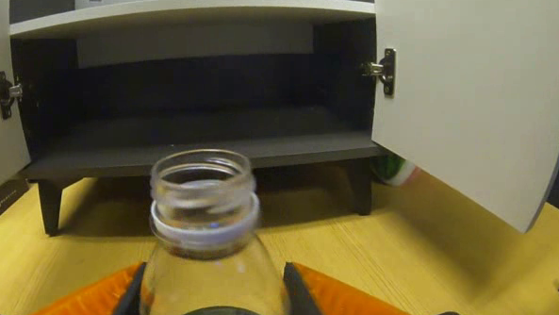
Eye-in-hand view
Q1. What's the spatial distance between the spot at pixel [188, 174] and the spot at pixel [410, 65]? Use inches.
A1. Roughly 11.5 inches

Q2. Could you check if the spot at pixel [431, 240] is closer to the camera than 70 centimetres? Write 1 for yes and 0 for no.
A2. 1

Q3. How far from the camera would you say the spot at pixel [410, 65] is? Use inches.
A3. Roughly 11.8 inches

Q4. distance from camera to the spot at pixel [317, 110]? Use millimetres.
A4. Roughly 528 millimetres

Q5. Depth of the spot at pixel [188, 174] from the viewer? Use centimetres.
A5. Roughly 10.2 centimetres

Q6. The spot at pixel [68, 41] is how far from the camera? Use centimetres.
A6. Roughly 38.7 centimetres

